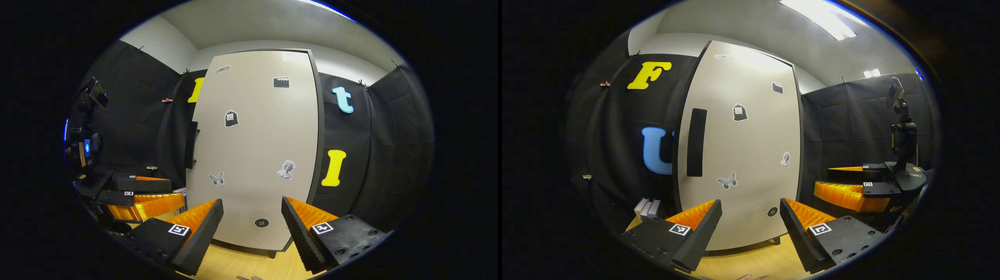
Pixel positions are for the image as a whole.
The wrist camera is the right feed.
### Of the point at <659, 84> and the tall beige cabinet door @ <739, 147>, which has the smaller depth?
The tall beige cabinet door @ <739, 147>.

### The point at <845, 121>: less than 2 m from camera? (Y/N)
Y.

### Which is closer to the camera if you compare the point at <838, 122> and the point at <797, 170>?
The point at <797, 170>.

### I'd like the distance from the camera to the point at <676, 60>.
0.67 m.

